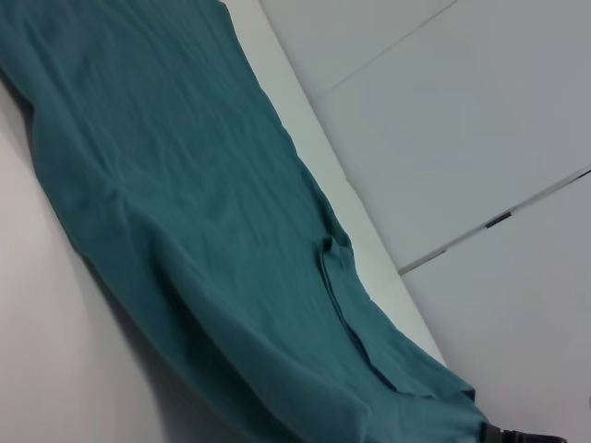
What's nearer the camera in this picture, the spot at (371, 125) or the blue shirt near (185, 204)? blue shirt near (185, 204)
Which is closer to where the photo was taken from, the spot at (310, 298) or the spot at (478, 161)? spot at (310, 298)
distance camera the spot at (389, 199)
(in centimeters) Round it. 100
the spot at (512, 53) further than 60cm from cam yes
